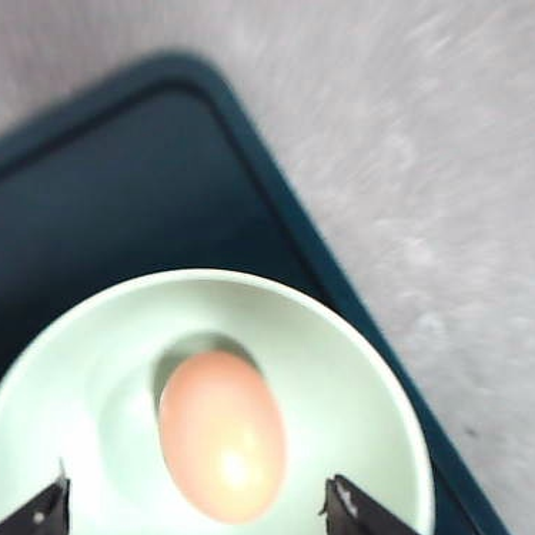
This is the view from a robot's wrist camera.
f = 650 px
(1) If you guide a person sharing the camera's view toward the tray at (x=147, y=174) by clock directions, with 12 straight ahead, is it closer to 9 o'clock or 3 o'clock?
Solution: 9 o'clock
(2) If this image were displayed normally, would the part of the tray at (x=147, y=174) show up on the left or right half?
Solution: left
